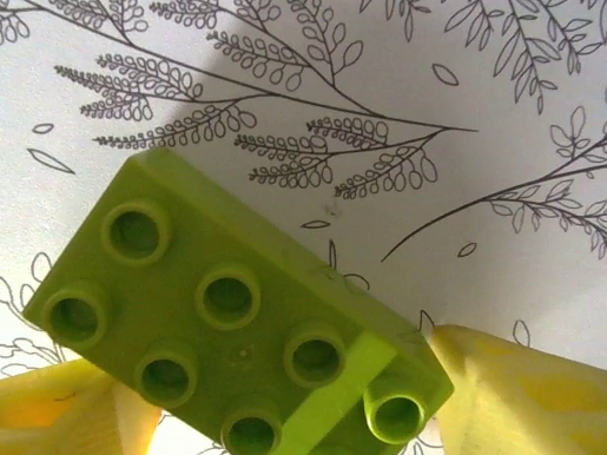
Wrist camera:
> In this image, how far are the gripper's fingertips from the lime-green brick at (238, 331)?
About 3.1 cm.
